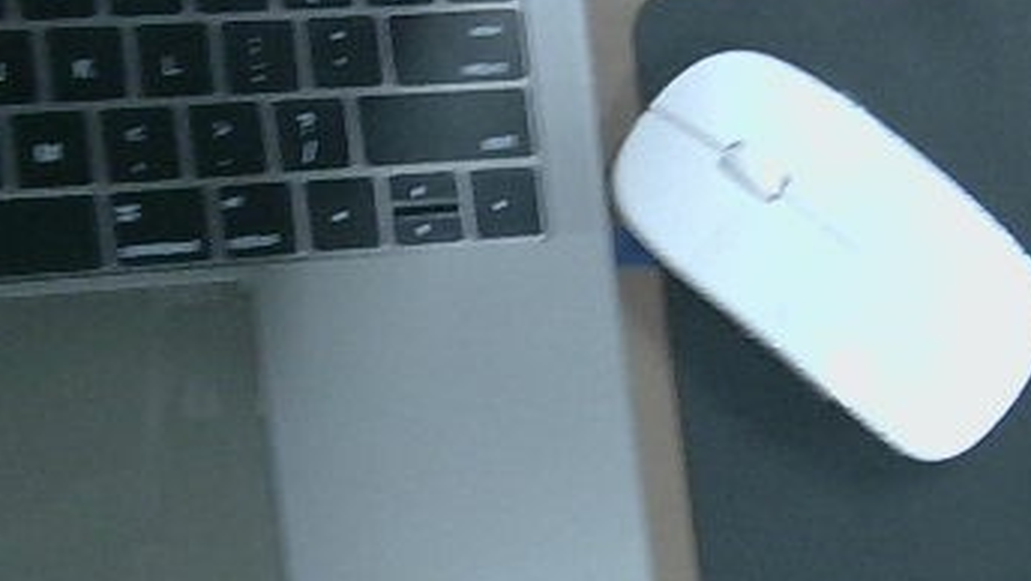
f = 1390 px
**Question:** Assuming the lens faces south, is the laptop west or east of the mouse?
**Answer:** East

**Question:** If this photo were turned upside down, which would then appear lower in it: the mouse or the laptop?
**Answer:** The mouse

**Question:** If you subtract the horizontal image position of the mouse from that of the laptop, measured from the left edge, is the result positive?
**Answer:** No

